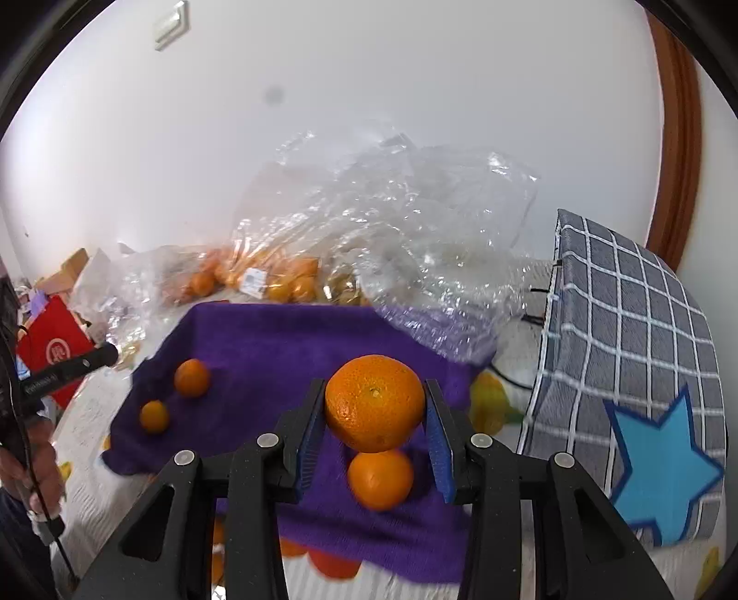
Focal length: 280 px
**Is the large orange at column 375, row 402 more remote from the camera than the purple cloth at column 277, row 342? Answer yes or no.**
No

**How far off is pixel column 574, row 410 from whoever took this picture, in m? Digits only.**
0.175

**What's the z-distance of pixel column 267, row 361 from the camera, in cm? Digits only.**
28.3

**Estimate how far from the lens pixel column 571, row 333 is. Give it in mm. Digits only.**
192

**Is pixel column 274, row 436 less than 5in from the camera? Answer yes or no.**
Yes

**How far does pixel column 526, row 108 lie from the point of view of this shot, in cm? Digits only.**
25.9

